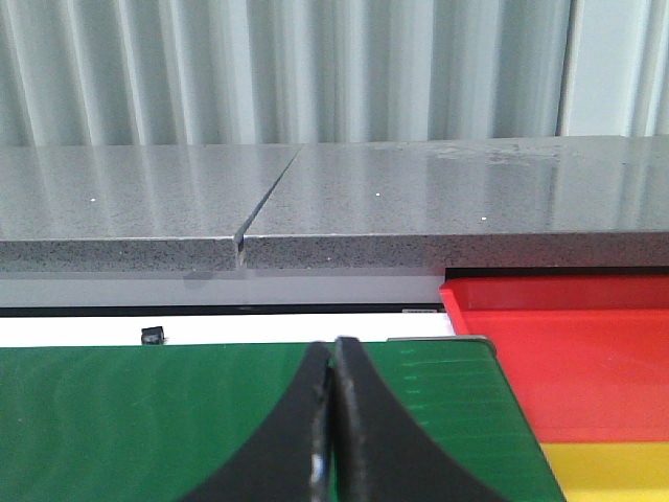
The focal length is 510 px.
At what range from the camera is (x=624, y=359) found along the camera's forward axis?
1.540 ft

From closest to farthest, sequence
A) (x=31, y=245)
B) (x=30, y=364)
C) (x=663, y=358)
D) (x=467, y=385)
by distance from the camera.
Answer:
1. (x=467, y=385)
2. (x=30, y=364)
3. (x=663, y=358)
4. (x=31, y=245)

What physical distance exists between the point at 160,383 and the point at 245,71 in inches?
33.47

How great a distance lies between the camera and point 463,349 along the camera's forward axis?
37.0 cm

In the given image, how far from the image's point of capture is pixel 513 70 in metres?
1.057

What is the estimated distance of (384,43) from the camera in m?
1.061

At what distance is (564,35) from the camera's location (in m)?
1.016

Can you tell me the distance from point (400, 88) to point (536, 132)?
298mm

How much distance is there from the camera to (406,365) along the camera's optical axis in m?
0.355

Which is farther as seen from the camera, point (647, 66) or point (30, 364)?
point (647, 66)

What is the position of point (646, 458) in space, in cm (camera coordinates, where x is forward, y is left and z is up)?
(33.0, -20.1, -14.0)

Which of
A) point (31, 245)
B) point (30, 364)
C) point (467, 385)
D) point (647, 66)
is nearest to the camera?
point (467, 385)

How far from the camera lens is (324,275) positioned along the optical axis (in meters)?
0.564

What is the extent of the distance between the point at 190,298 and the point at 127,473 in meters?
0.319

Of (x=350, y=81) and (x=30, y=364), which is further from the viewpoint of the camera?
(x=350, y=81)

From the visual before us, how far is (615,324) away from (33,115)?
3.811 ft

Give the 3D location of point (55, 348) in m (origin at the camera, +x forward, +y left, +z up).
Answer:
(0.389, 0.206, -0.082)

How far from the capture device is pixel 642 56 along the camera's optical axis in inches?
39.37

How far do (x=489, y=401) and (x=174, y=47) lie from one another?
38.56 inches

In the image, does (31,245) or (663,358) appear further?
(31,245)

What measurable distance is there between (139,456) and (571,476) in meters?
0.266

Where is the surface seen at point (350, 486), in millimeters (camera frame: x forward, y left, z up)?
(70, -3, -33)

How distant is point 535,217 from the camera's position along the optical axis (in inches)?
22.37
